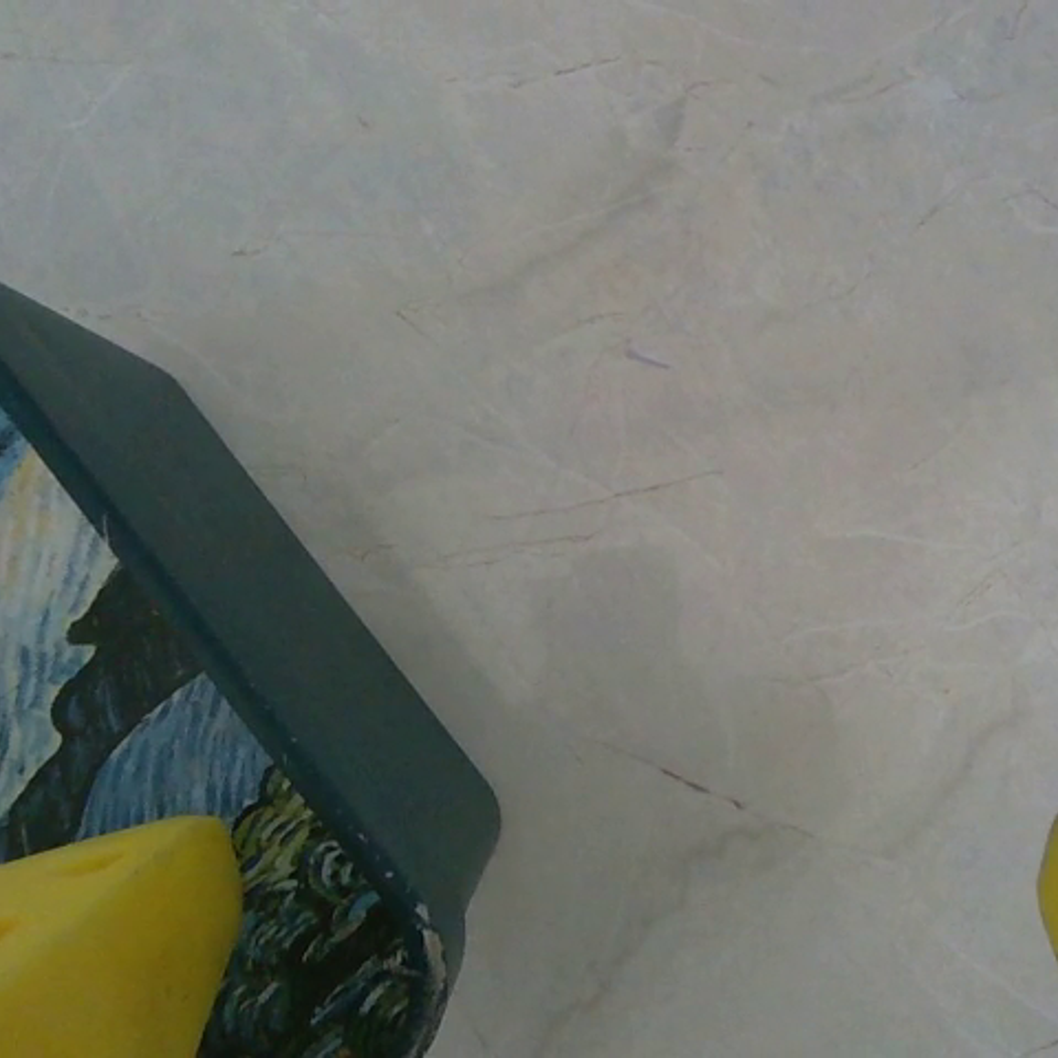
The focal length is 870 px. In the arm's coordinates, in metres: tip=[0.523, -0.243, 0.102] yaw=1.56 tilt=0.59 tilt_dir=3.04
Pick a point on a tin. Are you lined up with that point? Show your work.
Tin: pixel (270, 664)
Spot straight below the gripper: (612, 762)
Gap right in the picture ≈ -0.044 m
Gap up in the picture ≈ 0.021 m
Picture right, in the arm's axes = (cos(yaw), sin(yaw)) = (cos(1.56), sin(1.56)) = (0.011, 1.000)
Picture up, in the arm's axes = (-sin(yaw), cos(yaw)) = (-1.000, 0.011)
Move = gap right × picture right + gap up × picture up = -0.044 × (0.011, 1.000) + 0.021 × (-1.000, 0.011) = (-0.021, -0.044) m
Target = tip + move = (0.523, -0.243) + (-0.021, -0.044) = (0.502, -0.287) m
Distance to move = √((-0.021)² + (-0.044)²) = 0.049 m
Lined up (within 0.02 m)? 0.049 ≥ 0.02, so no
